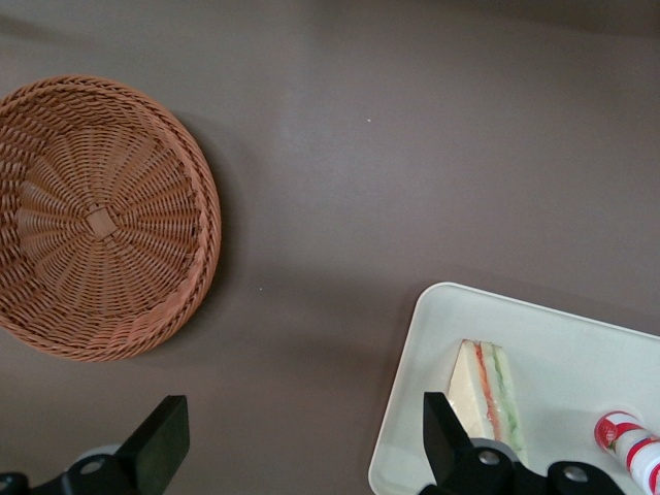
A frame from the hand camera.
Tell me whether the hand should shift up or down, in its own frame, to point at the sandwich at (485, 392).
Down.
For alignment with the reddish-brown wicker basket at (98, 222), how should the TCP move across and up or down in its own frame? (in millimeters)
Left by 252 millimeters, then up by 39 millimeters.
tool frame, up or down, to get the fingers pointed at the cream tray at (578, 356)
Down.
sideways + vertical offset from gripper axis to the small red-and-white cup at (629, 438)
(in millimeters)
Right by 306 millimeters, then down by 167 millimeters.
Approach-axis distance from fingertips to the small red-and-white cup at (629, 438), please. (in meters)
~0.204 meters.
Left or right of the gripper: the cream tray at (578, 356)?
Right.
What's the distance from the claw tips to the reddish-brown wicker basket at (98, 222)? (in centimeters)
~39.4 centimeters.
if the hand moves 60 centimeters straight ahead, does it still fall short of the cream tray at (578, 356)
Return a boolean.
False
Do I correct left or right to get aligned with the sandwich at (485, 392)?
Right.
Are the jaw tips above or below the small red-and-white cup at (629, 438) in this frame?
Above.
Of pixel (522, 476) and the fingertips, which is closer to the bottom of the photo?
Pixel (522, 476).
